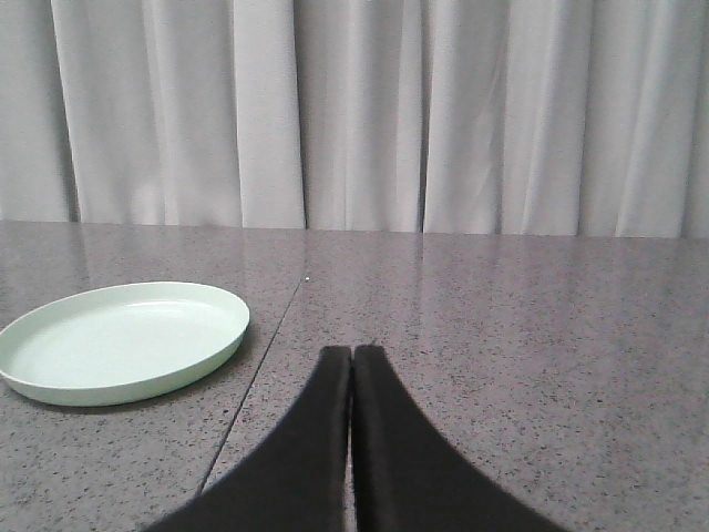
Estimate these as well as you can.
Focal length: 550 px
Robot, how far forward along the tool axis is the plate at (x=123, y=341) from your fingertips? 29.2 centimetres.
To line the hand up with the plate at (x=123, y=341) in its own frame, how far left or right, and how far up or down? Left by 18.5 centimetres and down by 16.3 centimetres.
